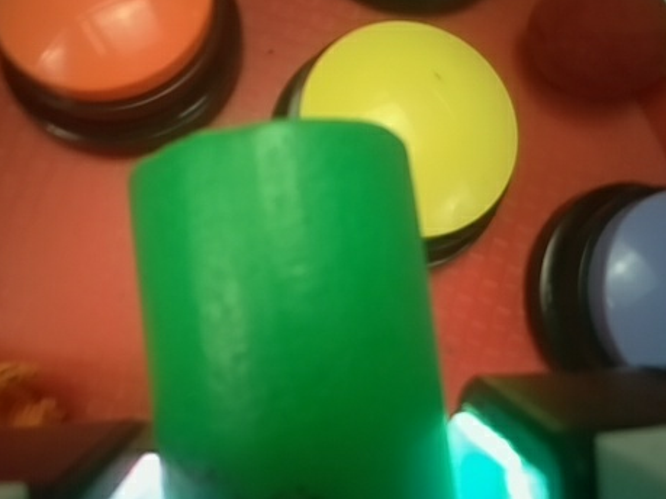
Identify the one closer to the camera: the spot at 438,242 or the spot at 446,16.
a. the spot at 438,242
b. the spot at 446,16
a
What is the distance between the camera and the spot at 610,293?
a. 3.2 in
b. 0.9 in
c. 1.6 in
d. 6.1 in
d
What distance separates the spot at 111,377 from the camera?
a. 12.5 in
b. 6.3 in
b
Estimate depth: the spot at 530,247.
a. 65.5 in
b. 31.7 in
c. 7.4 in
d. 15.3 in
c
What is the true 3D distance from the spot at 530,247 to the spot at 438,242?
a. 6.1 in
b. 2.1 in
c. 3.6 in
b
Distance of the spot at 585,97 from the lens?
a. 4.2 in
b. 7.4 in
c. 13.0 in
b
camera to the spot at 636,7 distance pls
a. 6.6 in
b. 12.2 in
a
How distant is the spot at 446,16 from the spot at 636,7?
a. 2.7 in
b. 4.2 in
a
